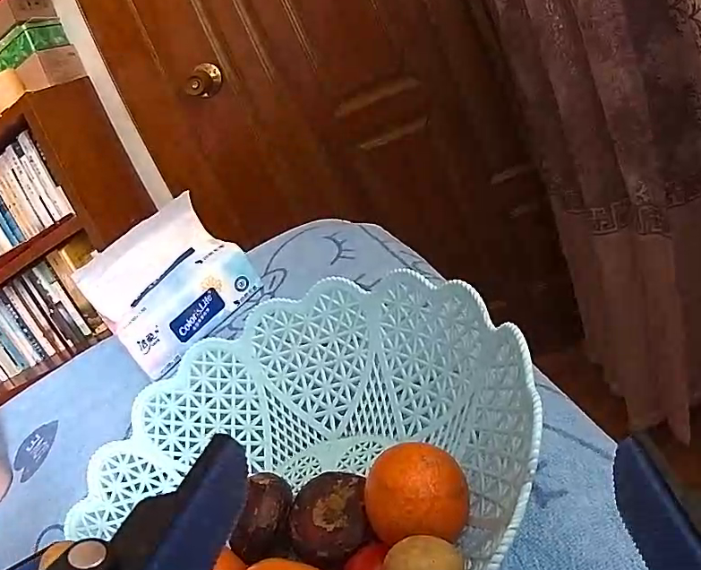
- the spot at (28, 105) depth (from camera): 34.3 inches
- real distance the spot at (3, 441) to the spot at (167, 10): 35.8 inches
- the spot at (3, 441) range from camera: 18.5 inches
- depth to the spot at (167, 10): 40.0 inches
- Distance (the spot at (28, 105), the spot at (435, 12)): 31.9 inches
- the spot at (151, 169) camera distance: 46.5 inches
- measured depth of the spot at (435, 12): 39.1 inches
